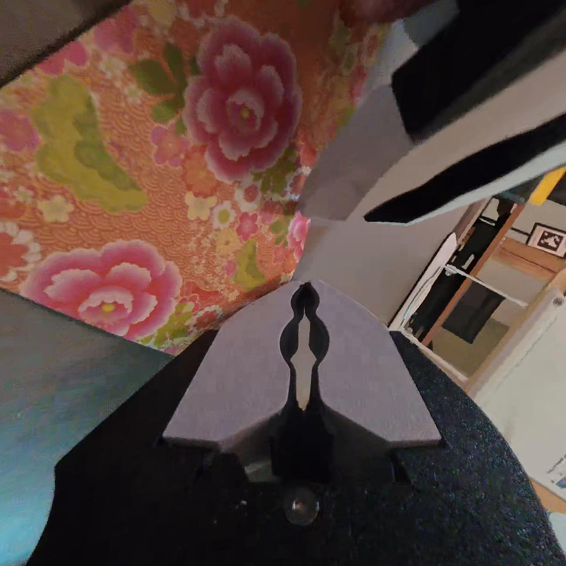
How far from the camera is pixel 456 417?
6.4 centimetres

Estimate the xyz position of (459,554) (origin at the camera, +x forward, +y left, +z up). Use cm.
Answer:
(4.0, -2.7, -4.1)

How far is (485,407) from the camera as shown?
41.0cm

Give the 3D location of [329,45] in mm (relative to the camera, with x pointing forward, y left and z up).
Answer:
(84, -14, 64)

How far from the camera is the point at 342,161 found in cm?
7.9

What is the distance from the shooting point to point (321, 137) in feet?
0.33

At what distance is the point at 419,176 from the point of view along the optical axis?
76mm

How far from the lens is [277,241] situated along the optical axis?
11.3 centimetres

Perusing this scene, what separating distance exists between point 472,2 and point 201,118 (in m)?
0.05

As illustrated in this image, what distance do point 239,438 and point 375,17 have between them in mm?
99

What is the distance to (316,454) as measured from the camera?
10.5 cm

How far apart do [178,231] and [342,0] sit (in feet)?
0.24

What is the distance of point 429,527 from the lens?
0.141 ft

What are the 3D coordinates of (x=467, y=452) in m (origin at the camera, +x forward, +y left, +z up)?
(0.057, -0.039, -0.036)

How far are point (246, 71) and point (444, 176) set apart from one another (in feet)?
0.25

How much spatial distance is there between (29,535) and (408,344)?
141 millimetres

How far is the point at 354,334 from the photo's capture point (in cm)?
9.2

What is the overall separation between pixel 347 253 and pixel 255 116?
109mm
